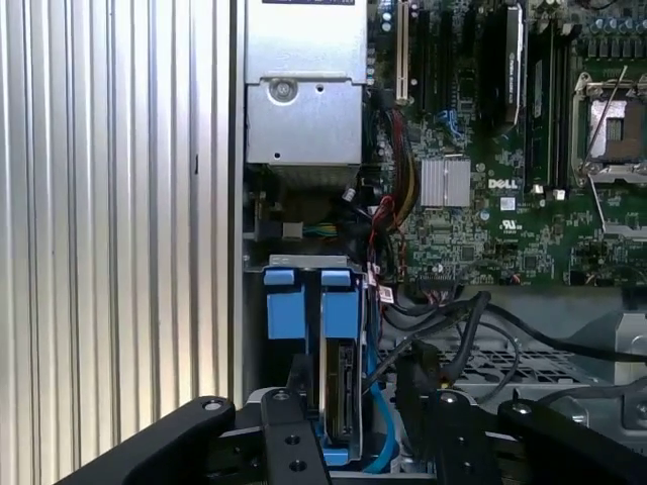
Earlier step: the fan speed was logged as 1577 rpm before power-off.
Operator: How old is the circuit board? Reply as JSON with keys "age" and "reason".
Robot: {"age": null, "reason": "The photo can't show how old the board is."}
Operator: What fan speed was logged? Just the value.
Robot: 1577 rpm
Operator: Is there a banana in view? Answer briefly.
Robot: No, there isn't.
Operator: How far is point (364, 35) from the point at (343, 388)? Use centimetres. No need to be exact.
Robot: around 20 cm
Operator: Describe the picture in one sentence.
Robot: A black gripper reaches over the inside of an open computer, with a green circuit board, cables, a silver metal box and blue plastic parts, beside a ridged metal surface.
